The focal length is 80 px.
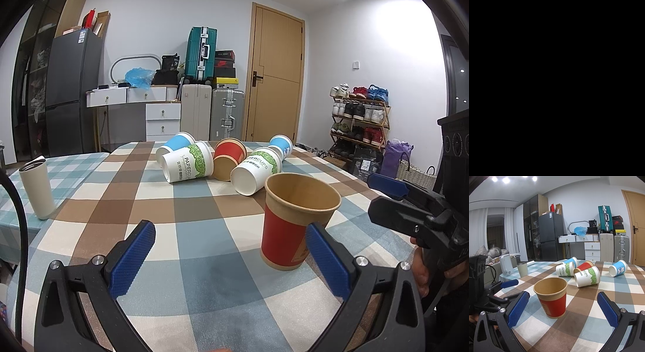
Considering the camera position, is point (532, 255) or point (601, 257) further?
point (532, 255)

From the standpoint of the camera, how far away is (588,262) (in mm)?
373

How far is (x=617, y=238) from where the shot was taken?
1.293m

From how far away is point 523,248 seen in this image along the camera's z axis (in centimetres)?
306.8

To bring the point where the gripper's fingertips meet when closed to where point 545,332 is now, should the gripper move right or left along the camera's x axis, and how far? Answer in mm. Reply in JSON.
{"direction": "left", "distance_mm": 37}

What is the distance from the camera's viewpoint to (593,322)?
14.0cm

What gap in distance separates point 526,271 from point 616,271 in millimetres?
602

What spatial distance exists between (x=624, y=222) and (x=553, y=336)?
244.3cm

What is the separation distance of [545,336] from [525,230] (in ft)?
10.659

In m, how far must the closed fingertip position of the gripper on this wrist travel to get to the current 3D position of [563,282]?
0.062

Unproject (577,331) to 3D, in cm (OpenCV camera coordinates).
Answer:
(4.1, 13.9, 12.7)

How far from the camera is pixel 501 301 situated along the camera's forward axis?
0.138 metres

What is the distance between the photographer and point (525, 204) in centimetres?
245.2

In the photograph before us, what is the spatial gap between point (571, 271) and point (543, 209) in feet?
8.830

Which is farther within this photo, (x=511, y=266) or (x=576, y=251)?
(x=576, y=251)

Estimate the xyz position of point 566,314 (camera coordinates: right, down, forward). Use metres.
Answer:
(0.021, 0.127, 0.181)

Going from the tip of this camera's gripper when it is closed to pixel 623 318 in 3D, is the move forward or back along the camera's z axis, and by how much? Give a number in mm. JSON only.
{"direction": "back", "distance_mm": 83}

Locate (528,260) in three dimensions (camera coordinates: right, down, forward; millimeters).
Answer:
(-1133, -151, 3153)

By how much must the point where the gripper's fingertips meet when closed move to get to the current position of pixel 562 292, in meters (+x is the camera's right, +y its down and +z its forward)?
(0.000, 0.010, 0.024)

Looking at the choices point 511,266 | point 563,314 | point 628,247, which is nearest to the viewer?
point 563,314

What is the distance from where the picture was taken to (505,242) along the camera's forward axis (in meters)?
3.219

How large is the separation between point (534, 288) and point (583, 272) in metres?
0.189

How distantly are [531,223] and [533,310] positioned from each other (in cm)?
297.4

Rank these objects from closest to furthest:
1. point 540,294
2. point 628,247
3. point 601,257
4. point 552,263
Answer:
point 540,294 → point 552,263 → point 628,247 → point 601,257

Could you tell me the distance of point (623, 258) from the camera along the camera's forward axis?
1304 millimetres

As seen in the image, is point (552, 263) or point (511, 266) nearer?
point (552, 263)

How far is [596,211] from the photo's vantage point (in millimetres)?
1681
